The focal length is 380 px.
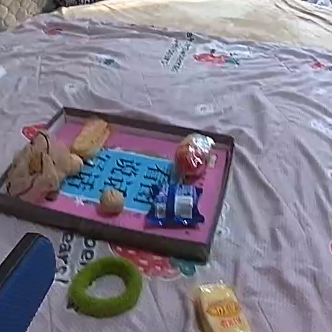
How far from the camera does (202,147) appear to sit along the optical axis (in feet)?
1.79

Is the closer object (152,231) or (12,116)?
(152,231)

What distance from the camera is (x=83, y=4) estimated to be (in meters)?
1.33

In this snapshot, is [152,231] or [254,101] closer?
[152,231]

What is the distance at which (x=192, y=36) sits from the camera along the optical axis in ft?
3.29

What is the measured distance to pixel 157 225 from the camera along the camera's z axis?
490mm

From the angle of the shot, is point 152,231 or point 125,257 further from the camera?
point 152,231

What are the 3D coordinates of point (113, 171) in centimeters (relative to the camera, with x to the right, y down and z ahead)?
(-7.8, 0.9, 57.1)

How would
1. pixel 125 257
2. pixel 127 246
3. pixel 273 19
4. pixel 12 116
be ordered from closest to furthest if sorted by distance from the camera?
pixel 125 257 < pixel 127 246 < pixel 12 116 < pixel 273 19

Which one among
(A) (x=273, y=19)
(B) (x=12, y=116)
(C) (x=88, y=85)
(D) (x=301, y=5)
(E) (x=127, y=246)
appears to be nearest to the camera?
(E) (x=127, y=246)

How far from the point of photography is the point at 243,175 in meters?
0.57

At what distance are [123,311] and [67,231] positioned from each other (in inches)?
5.76

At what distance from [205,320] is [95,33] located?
0.86 metres

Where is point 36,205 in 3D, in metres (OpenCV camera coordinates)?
(-0.167, 0.053, 0.473)

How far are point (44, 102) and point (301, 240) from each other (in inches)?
20.96

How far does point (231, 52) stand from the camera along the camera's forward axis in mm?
946

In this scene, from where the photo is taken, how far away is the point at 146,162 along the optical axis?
23.23 inches

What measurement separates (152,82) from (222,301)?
1.705 ft

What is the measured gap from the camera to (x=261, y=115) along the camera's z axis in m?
0.68

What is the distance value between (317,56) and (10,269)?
1023 mm

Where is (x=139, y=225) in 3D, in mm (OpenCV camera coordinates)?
(-35, 77, 491)

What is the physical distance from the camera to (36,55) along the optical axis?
87.3 centimetres

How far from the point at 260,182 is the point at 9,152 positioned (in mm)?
404
